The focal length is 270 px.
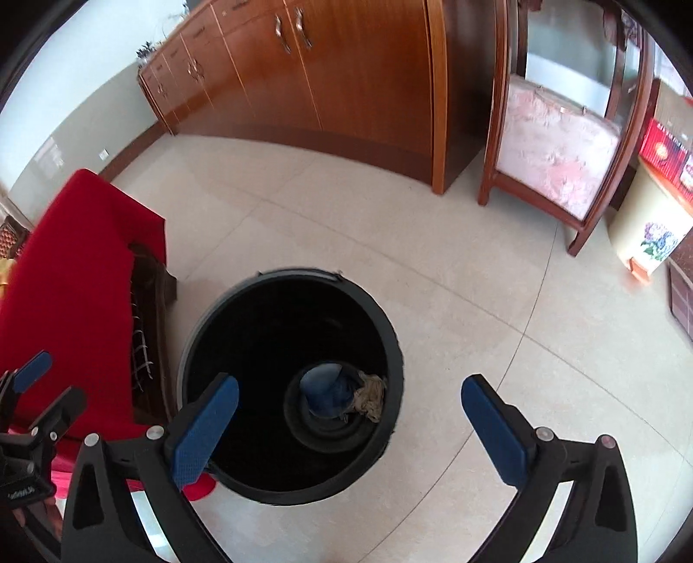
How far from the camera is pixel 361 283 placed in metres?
0.560

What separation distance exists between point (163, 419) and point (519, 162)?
3.035 feet

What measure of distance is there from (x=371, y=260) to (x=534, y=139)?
46.7 centimetres

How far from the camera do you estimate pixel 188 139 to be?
1.389 m

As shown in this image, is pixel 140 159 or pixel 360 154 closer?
pixel 360 154

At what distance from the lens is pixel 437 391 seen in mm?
428

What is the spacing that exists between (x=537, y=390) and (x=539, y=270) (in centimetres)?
27.3

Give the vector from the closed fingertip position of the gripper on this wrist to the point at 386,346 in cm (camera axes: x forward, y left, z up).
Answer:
(10.5, -3.3, -0.6)

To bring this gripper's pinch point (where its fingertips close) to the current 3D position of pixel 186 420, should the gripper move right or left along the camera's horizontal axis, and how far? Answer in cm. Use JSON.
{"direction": "left", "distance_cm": 5.5}

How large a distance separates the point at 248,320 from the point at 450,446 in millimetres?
377

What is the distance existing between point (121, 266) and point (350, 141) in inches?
27.41

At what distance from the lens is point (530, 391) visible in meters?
0.386

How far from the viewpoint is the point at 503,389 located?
401mm

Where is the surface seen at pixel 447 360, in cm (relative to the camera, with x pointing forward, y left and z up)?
(45.0, -17.9, -11.2)

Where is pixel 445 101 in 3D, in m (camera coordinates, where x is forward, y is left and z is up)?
(0.411, -0.201, 0.408)

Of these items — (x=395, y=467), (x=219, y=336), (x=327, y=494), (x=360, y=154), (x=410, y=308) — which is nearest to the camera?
(x=327, y=494)

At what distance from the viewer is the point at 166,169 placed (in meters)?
1.189

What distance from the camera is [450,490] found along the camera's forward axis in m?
0.338

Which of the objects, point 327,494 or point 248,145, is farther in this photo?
point 248,145

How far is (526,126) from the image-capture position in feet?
1.209

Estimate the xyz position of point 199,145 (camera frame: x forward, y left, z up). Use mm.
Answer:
(1230, 906, 934)

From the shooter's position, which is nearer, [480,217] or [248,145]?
[480,217]

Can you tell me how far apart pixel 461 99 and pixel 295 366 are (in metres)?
0.683

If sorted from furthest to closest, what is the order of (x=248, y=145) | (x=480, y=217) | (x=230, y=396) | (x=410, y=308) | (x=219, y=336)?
(x=248, y=145)
(x=480, y=217)
(x=410, y=308)
(x=219, y=336)
(x=230, y=396)

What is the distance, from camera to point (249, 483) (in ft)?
0.653

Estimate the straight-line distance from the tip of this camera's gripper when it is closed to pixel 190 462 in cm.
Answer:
8.6

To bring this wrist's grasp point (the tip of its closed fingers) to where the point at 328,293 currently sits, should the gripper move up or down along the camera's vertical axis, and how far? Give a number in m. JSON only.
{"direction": "up", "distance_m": 0.043}
